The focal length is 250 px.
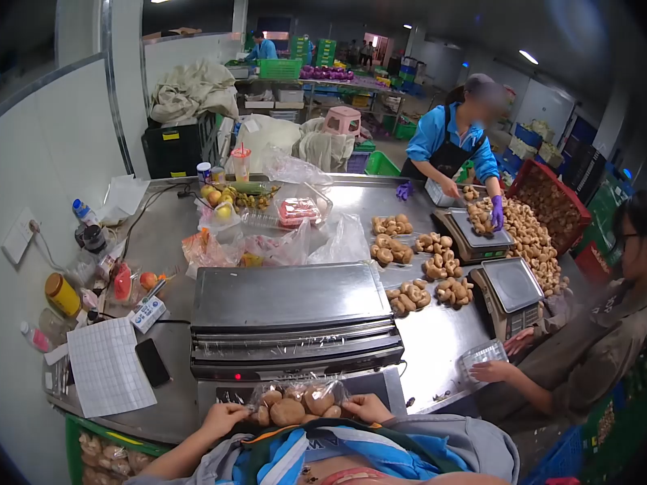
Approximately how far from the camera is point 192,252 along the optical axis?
0.754m

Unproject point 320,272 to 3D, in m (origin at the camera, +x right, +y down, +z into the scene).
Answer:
(-0.007, 0.080, 0.652)

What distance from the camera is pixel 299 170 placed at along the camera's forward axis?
3.699 feet

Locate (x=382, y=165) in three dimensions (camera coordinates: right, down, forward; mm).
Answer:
(771, -1003, 3071)

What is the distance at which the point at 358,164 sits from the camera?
7.526 feet

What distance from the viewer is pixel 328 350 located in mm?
505

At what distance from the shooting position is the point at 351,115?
6.551 feet

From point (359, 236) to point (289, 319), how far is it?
1.629 feet

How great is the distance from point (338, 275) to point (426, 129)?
0.986 m

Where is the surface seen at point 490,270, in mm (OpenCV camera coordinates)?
(714, 127, 885)

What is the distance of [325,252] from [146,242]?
0.758m

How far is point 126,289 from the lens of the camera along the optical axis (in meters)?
0.620

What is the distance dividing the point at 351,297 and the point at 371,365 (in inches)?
7.19

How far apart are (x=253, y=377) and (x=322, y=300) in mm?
250

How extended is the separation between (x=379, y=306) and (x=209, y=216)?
729mm

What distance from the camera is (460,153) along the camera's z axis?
3.968 feet

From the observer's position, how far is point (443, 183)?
116.0 cm

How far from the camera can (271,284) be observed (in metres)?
0.604
